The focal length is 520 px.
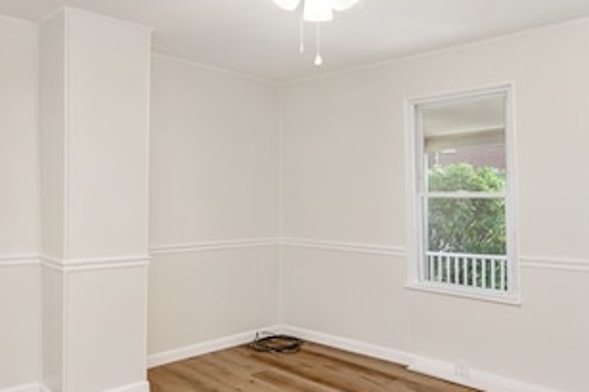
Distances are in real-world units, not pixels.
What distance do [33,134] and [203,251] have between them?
175 cm

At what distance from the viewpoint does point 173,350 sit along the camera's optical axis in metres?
4.32

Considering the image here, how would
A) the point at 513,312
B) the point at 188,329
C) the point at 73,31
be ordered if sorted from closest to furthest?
the point at 73,31 < the point at 513,312 < the point at 188,329

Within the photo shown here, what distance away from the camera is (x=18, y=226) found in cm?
341

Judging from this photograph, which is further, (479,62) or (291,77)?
(291,77)

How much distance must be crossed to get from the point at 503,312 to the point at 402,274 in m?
0.85

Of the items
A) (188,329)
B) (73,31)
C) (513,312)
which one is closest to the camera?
(73,31)

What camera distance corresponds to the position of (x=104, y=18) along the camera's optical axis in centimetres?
331

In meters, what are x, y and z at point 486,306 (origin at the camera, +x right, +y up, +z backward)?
(1.38, -0.80, -3.89)

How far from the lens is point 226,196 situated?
15.8ft

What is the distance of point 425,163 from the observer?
439cm

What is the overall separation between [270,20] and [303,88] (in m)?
1.75

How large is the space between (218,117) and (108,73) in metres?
1.47

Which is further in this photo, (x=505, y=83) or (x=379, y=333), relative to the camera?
(x=379, y=333)

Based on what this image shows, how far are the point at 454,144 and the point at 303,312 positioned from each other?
83.7 inches

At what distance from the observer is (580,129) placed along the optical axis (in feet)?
11.5

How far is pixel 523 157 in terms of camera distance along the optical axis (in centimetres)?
375

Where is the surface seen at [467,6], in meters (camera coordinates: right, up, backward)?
(1.03, 1.14, -3.20)

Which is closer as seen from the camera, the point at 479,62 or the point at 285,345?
the point at 479,62

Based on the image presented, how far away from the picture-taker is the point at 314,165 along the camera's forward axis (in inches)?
197

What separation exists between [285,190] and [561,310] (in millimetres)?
2654

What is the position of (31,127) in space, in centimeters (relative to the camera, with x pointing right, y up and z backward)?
(-180, 47, -346)

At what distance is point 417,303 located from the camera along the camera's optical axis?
427 centimetres
